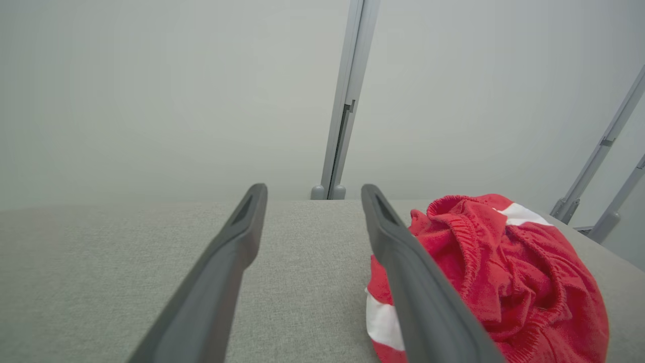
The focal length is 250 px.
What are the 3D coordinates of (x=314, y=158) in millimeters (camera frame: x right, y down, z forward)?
(-19, -50, 709)

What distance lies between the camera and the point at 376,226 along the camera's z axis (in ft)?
0.272

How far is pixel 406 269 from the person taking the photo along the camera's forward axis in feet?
0.221

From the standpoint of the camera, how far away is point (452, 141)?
2.550 ft

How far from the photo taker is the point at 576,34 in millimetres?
692

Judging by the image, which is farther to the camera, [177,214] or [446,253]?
[177,214]

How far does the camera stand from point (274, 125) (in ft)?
2.101

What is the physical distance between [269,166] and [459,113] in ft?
1.906

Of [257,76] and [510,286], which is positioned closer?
[510,286]

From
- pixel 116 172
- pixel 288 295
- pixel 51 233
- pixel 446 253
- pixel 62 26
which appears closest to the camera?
pixel 446 253

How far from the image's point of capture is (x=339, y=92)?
636mm

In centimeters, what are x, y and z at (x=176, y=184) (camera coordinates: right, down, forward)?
(-38.6, 2.2, 65.7)

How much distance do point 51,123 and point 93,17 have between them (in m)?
0.260

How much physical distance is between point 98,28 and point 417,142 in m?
0.817

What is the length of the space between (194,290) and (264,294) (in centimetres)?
21.5

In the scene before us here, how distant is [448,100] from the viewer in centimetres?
70.8

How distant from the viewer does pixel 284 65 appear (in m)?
0.580

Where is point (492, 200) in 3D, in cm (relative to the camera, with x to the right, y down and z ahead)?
(18.0, 2.5, 25.7)

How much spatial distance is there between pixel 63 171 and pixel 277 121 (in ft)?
1.761

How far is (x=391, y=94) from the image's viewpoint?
0.668m

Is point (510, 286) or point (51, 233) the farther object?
point (51, 233)

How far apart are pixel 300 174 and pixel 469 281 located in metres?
0.577

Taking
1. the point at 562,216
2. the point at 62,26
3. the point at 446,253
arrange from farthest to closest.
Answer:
the point at 562,216
the point at 62,26
the point at 446,253
